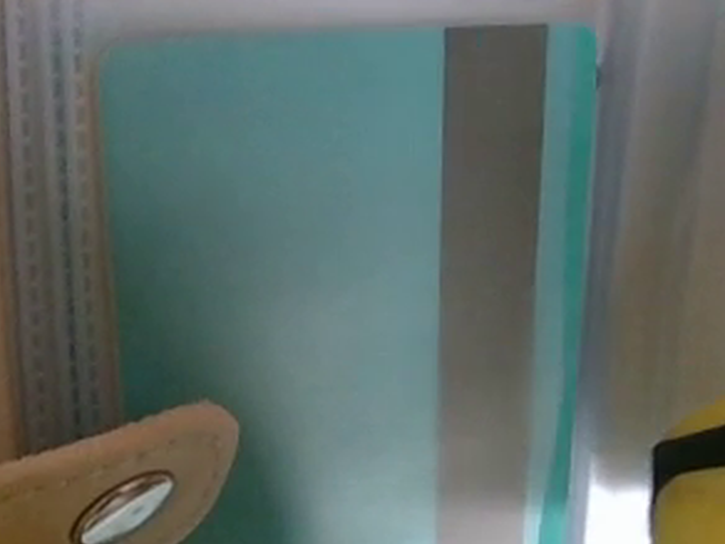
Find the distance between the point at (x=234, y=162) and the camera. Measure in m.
Approximately 0.088 meters.

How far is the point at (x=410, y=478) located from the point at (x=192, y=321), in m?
Approximately 0.036 meters.

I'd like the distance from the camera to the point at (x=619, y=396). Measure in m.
Approximately 0.130 meters.

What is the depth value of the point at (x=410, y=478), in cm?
Approximately 11.1 centimeters.

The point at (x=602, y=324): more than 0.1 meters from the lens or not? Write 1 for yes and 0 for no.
1

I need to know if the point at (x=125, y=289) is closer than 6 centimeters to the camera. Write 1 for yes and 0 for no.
0

